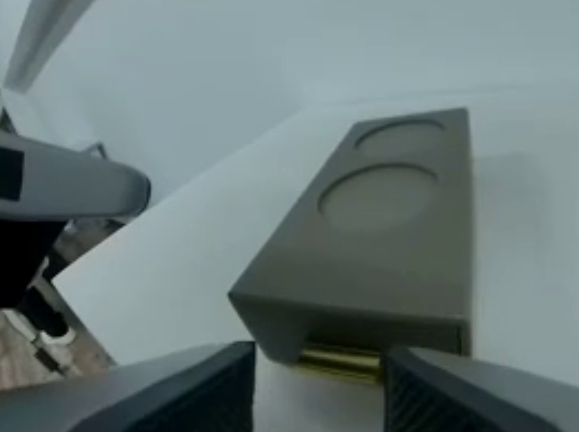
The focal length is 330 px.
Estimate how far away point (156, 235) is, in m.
0.427
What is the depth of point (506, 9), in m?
0.459
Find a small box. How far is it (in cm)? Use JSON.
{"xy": [369, 264], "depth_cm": 16.4}
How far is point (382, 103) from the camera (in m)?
0.643
